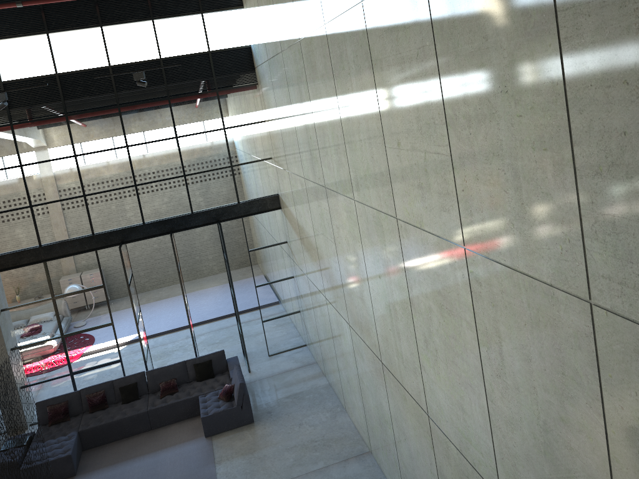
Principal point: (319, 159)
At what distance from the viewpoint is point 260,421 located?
10.6 metres

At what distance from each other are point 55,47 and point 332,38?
7536mm

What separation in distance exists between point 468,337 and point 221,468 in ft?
21.9

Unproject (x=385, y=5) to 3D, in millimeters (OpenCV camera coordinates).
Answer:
(611, -1414, 5036)

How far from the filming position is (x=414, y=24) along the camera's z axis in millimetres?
4571

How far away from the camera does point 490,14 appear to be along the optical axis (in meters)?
3.52

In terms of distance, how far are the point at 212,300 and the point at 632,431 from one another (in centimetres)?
1575

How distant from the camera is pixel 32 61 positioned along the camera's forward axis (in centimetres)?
1148

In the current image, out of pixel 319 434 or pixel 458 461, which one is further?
pixel 319 434

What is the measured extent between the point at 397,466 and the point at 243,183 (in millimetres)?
6948

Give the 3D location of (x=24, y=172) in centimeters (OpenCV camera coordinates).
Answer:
(-625, 27, 1158)

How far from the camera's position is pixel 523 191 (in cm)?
355

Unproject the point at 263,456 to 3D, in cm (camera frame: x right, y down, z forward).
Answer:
(-97, 517, 951)

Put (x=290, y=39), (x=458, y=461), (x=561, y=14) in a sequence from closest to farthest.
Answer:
(x=561, y=14)
(x=458, y=461)
(x=290, y=39)

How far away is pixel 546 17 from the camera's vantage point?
3.02 metres

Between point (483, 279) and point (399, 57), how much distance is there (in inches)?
81.6

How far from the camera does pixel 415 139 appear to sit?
197 inches

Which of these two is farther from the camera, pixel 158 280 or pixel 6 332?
pixel 158 280

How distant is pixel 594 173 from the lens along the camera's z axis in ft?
9.55

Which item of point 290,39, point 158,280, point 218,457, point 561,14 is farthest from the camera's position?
point 158,280

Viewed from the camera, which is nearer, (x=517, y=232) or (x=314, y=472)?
(x=517, y=232)

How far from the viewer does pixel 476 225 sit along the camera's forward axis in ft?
13.9

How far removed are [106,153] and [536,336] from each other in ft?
34.0
